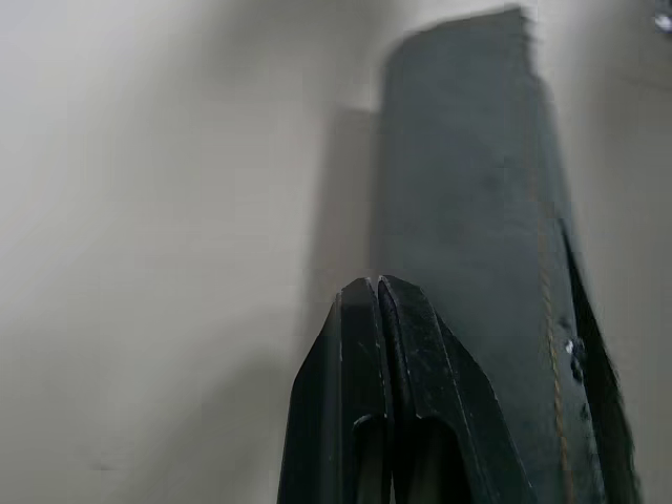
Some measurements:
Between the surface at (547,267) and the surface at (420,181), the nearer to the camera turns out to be the surface at (547,267).
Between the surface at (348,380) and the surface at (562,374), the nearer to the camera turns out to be the surface at (348,380).
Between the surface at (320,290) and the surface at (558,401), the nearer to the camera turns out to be the surface at (558,401).
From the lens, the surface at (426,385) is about 61 mm away.
